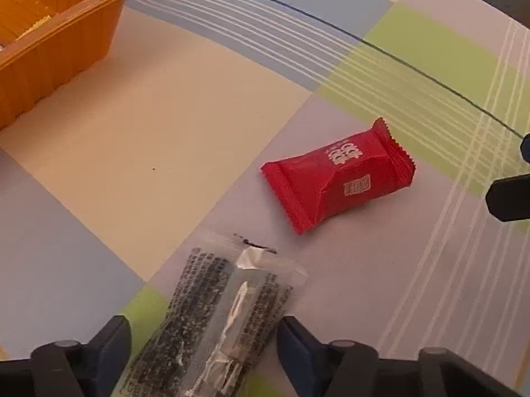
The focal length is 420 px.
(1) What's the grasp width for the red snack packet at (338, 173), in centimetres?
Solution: around 3.2 centimetres
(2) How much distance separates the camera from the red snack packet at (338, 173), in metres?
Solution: around 0.173 metres
